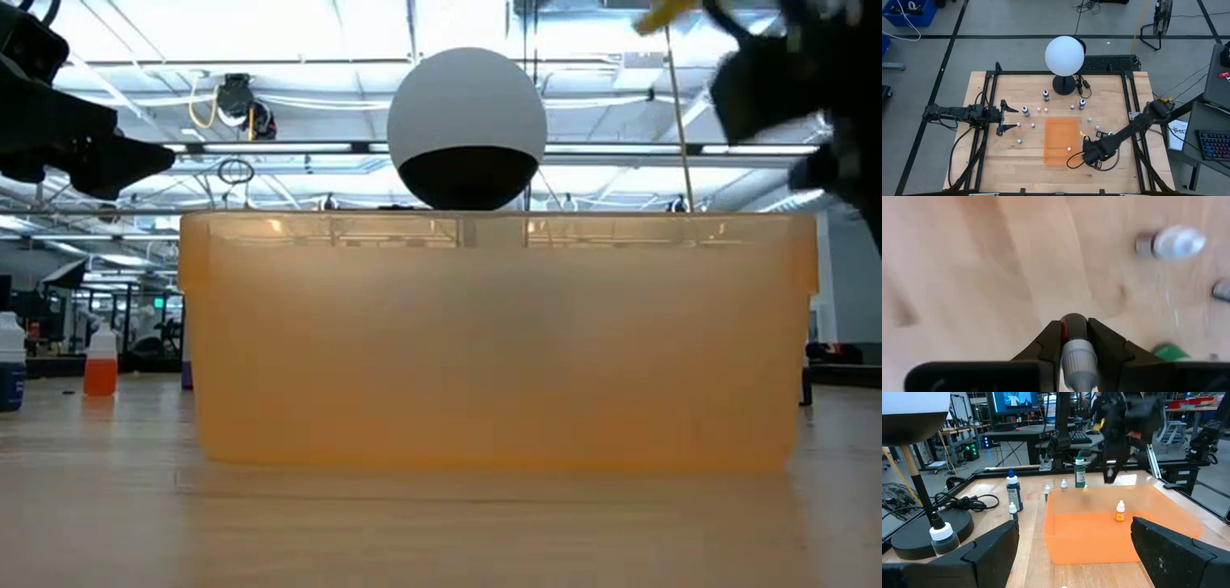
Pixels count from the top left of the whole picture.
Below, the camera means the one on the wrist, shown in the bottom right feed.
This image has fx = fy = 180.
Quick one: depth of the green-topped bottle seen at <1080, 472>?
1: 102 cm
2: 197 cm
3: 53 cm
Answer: 3
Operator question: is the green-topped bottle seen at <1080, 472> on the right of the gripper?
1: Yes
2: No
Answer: 1
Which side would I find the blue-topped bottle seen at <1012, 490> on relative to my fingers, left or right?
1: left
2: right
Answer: 1
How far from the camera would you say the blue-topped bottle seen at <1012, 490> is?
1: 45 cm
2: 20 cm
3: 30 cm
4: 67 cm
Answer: 1
